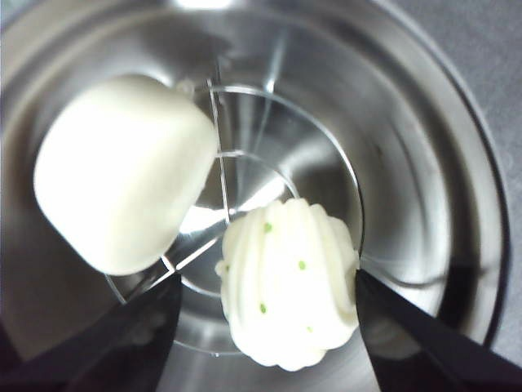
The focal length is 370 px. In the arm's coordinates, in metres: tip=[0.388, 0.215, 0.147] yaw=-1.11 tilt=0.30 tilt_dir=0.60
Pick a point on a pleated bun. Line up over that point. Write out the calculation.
Pleated bun: pixel (290, 286)
Where the gripper would land: (270, 283)
Offset right in the picture ≈ 0.006 m
Offset up in the picture ≈ 0.000 m
Picture right, in the arm's axes = (cos(yaw), sin(yaw)) = (cos(-1.11), sin(-1.11)) = (0.445, -0.896)
Picture up, in the arm's axes = (-sin(yaw), cos(yaw)) = (0.896, 0.445)
Move = offset right × picture right + offset up × picture up = 0.006 × (0.445, -0.896) + 0.000 × (0.896, 0.445) = (0.003, -0.005) m
Target = tip + move = (0.388, 0.215) + (0.003, -0.005) = (0.391, 0.210) m
Distance to move = √(0.003² + (-0.005)²) = 0.006 m
Lined up to begin with (within 0.02 m)? 0.006 < 0.02, so yes
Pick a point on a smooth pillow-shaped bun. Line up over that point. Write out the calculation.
Smooth pillow-shaped bun: pixel (122, 171)
Where the gripper would land: (270, 283)
Offset right in the picture ≈ -0.042 m
Offset up in the picture ≈ 0.037 m
Picture right, in the arm's axes = (cos(yaw), sin(yaw)) = (cos(-1.11), sin(-1.11)) = (0.445, -0.896)
Picture up, in the arm's axes = (-sin(yaw), cos(yaw)) = (0.896, 0.445)
Move = offset right × picture right + offset up × picture up = -0.042 × (0.445, -0.896) + 0.037 × (0.896, 0.445) = (0.014, 0.054) m
Target = tip + move = (0.388, 0.215) + (0.014, 0.054) = (0.402, 0.269) m
Distance to move = √(0.014² + 0.054²) = 0.056 m
Lined up to begin with (within 0.02 m)? 0.056 ≥ 0.02, so no
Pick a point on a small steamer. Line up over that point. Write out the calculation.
Small steamer: pixel (424, 163)
Where the gripper would land: (270, 283)
Offset right in the picture ≈ 0.067 m
Offset up in the picture ≈ 0.041 m
Picture right, in the arm's axes = (cos(yaw), sin(yaw)) = (cos(-1.11), sin(-1.11)) = (0.445, -0.896)
Picture up, in the arm's axes = (-sin(yaw), cos(yaw)) = (0.896, 0.445)
Move = offset right × picture right + offset up × picture up = 0.067 × (0.445, -0.896) + 0.041 × (0.896, 0.445) = (0.067, -0.042) m
Target = tip + move = (0.388, 0.215) + (0.067, -0.042) = (0.455, 0.173) m
Distance to move = √(0.067² + (-0.042)²) = 0.079 m
Lined up to begin with (within 0.02 m)? 0.079 ≥ 0.02, so no
